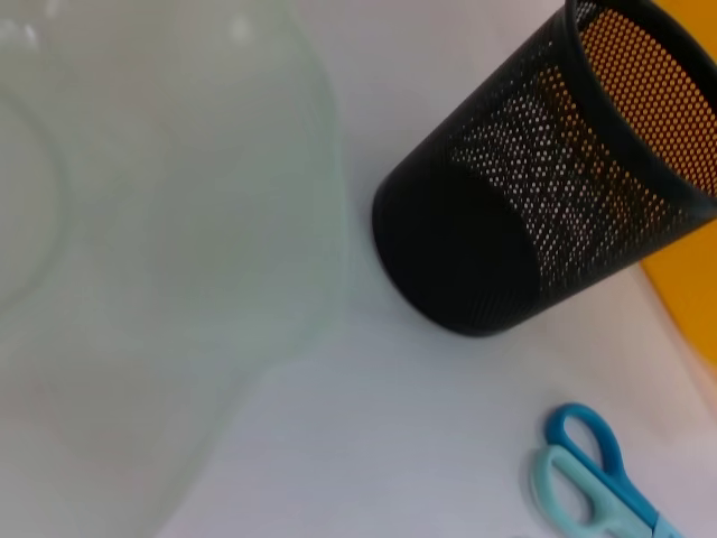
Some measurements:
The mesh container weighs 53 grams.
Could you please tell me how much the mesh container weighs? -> 53 grams
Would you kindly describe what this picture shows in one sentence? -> A black mesh pen holder and a pair of blue and teal scissors are on a pale surface, with a blurry translucent greenish object at the left and something orange-yellow at the right.
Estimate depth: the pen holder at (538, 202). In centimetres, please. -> 20.6 centimetres
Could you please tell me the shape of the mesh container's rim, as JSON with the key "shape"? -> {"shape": "round"}
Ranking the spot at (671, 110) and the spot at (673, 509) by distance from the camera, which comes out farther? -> The spot at (673, 509)
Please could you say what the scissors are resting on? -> A pale, whitish surface
